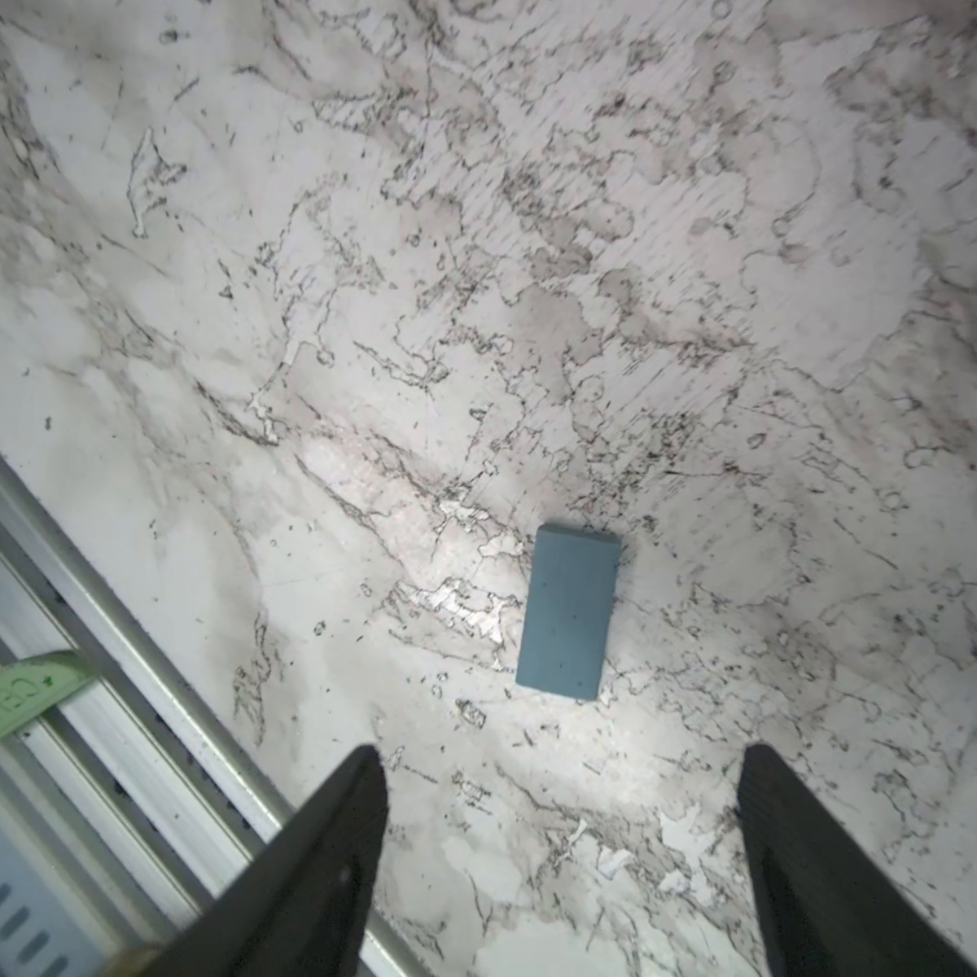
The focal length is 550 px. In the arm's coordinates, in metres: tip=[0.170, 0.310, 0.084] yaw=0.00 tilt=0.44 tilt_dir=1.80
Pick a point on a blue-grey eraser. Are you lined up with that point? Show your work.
Blue-grey eraser: pixel (572, 558)
Going straight down, the gripper lands at: (593, 654)
Gap right in the image ~ -0.007 m
Gap up in the image ~ 0.026 m
Image right, in the arm's axes = (cos(yaw), sin(yaw)) = (cos(0.00), sin(0.00)) = (1.000, 0.000)
Image up, in the arm's axes = (-sin(yaw), cos(yaw)) = (0.000, 1.000)
Move = gap right * image right + gap up * image up = -0.007 * (1.000, 0.000) + 0.026 * (0.000, 1.000) = (-0.007, 0.026) m
Goal = tip + move = (0.170, 0.310) + (-0.007, 0.026) = (0.163, 0.336) m
Length of the move = sqrt((-0.007)**2 + 0.026**2) = 0.027 m
Lined up (within 0.02 m)? 0.027 >= 0.02, so no
